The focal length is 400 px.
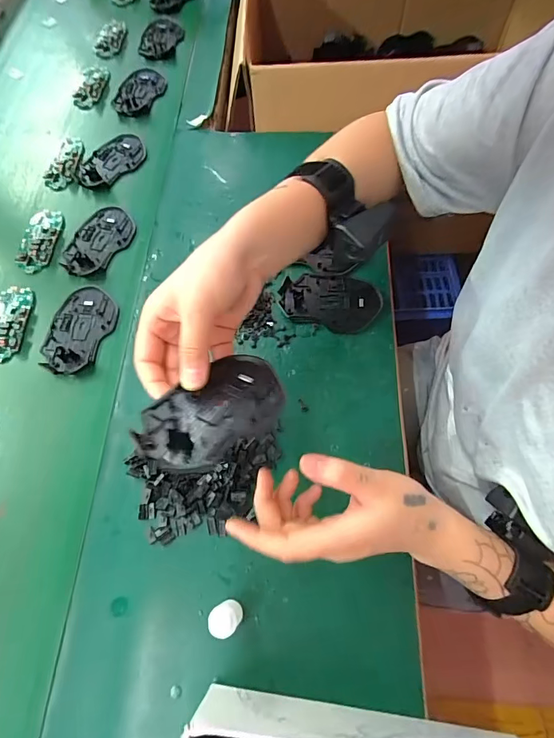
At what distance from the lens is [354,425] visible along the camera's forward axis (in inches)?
16.18

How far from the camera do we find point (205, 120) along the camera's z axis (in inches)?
23.89

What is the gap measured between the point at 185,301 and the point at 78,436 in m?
0.246

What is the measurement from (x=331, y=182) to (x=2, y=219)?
0.796 meters

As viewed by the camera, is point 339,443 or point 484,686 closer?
point 339,443

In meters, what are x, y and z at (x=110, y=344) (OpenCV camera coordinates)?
(-0.193, -0.029, 0.461)

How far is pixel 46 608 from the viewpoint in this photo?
15.52 inches

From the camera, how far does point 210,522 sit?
0.369 m

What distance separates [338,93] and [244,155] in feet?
0.537

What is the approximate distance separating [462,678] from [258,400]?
103.6 centimetres

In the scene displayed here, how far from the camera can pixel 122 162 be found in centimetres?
58.6

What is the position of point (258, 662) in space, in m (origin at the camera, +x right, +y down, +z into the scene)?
(-0.015, 0.240, 0.325)

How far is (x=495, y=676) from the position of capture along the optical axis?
913 mm

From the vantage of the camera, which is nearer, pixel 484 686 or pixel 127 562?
pixel 127 562

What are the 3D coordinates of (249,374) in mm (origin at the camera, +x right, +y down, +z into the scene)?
(-21, 4, 302)

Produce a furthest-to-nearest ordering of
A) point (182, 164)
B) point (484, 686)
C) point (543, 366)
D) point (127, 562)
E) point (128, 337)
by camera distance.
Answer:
1. point (484, 686)
2. point (182, 164)
3. point (128, 337)
4. point (127, 562)
5. point (543, 366)

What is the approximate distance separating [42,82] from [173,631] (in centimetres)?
83.0

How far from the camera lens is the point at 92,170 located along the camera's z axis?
1.898 feet

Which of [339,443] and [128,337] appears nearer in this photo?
[339,443]

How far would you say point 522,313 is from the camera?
28.7 centimetres

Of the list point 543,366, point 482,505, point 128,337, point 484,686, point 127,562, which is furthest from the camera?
point 484,686

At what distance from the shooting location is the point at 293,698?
31.3 centimetres

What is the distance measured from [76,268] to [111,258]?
0.142 feet
